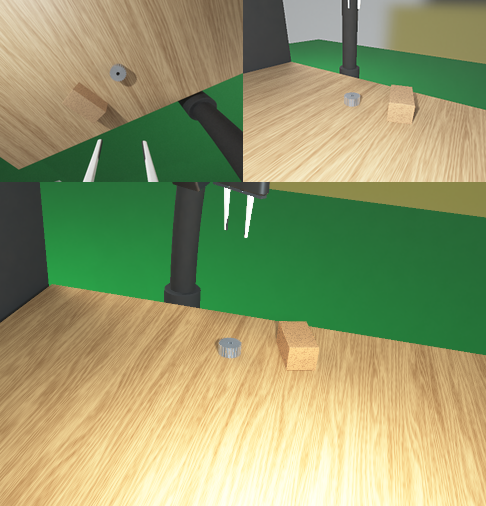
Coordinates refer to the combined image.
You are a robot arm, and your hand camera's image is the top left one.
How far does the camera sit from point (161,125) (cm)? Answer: 140.4 centimeters.
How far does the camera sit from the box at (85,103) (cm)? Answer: 35.9 centimeters.
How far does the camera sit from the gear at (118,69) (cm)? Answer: 34.3 centimeters.
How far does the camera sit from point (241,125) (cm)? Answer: 138.0 centimeters.
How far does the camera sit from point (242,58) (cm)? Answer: 34.7 centimeters.
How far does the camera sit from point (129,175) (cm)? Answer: 183.1 centimeters.
